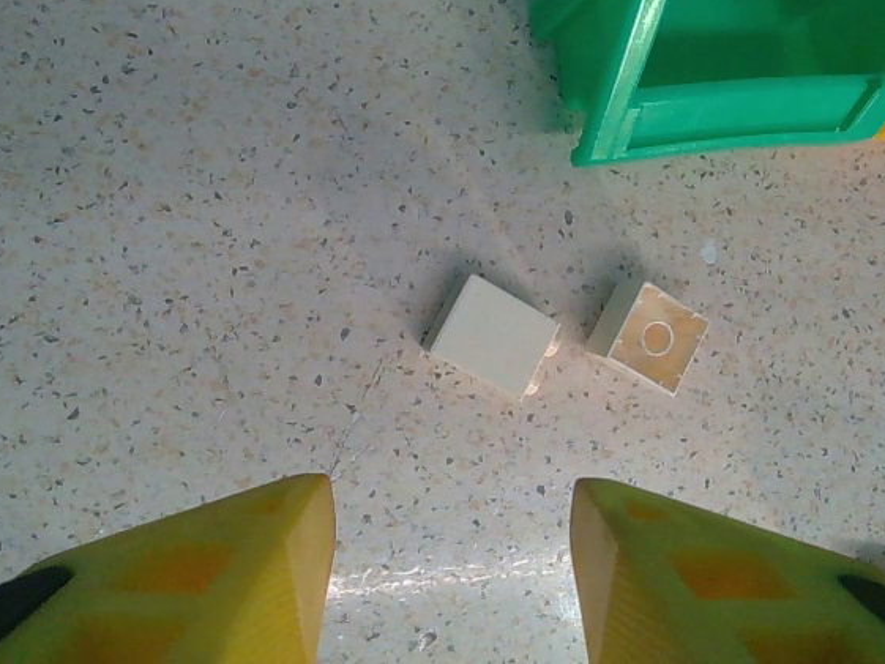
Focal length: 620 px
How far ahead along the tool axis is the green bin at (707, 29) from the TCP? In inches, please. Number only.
8
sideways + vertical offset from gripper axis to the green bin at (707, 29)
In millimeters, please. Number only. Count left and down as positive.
(-101, -53)
